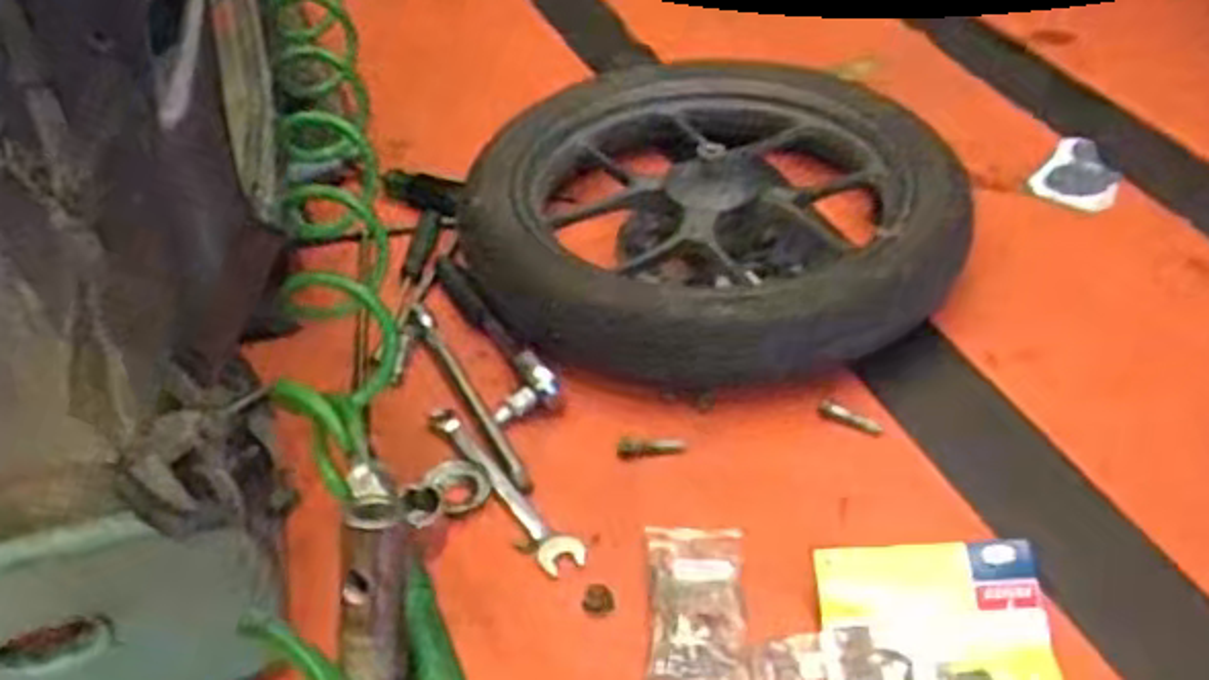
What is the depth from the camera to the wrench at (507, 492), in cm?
90.3
